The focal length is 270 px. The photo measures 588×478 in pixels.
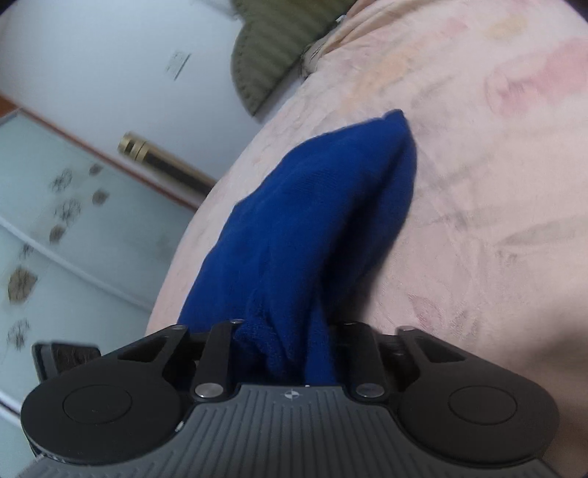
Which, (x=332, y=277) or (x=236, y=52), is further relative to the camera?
(x=236, y=52)

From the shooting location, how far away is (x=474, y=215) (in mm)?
99

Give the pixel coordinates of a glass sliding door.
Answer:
[55, 228]

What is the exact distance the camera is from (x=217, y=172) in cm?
157.1

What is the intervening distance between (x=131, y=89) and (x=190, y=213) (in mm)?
896

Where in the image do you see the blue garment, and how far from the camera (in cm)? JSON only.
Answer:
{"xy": [312, 228], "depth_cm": 11.5}

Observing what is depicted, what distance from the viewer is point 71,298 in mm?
904

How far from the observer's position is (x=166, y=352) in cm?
7.0

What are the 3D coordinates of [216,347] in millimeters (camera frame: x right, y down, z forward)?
(-22, 30, 76)

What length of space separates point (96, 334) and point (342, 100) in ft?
3.990

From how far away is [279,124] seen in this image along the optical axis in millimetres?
511

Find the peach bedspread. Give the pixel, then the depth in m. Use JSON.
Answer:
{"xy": [495, 183], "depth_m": 0.094}

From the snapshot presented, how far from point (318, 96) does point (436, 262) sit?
14.53 inches

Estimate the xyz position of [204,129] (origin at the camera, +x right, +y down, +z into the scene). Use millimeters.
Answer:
(-483, -651, 1388)

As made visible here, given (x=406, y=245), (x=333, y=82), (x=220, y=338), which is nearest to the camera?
(x=220, y=338)

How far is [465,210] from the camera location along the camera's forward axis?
104 mm

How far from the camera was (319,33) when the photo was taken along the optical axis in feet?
3.364

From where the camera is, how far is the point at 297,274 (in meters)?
0.106

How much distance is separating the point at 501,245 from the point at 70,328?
1.300 meters

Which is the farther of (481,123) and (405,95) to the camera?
(405,95)
